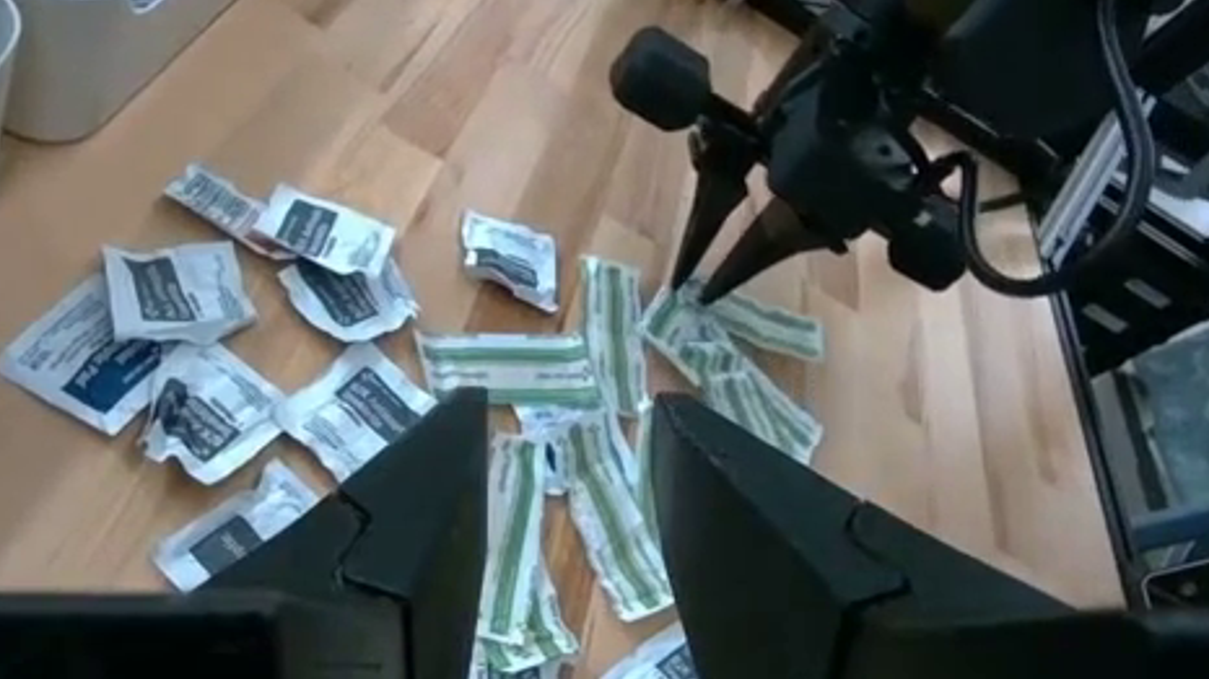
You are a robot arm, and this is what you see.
If a sheet slid horizontally across the camera's lens and covered the green-white strip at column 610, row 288 before the white sachet at column 214, row 428, which side did it come in from, right or left? Answer: right
If a lamp at the camera lit two equally pale objects, which would get more light, the white sachet at column 214, row 428 or the green-white strip? Answer: the white sachet
If this photo were flipped upside down, would the green-white strip appear above the white sachet at column 214, row 428? Answer: no
If the screen darkens row by row starting at the top, which of the white sachet at column 214, row 428 or the green-white strip goes dark first? Answer: the green-white strip
If a robot that mixes up left and right were told to grab the one on the left in this view, which of the white sachet at column 214, row 428 or the green-white strip would it grab? Answer: the green-white strip
Suppose a lens blur is added that grows stronger with distance from the camera. Which of the white sachet at column 214, row 428 or the green-white strip would be more blurred? Answer: the green-white strip
